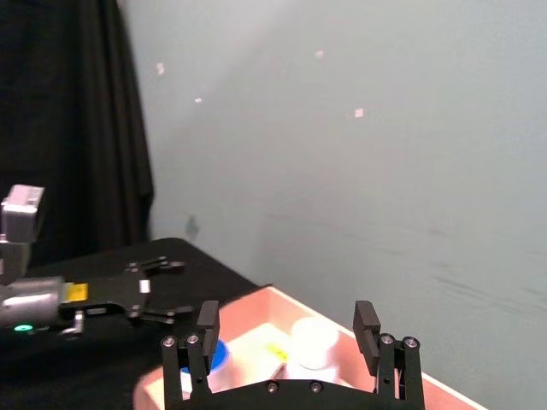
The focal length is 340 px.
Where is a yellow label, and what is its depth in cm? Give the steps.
Position in the image: (77, 290)
Opposite edges: (66, 292), (87, 292)
Size in pixels = 87 - 66 = 21 px
True size ≈ 2.3 cm
Distance from the camera = focal length · true size / size in pixels = 340 · 2.3 / 21 = 37.2 cm
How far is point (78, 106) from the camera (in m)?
0.909
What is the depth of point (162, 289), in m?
0.682
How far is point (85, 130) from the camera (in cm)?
93.8
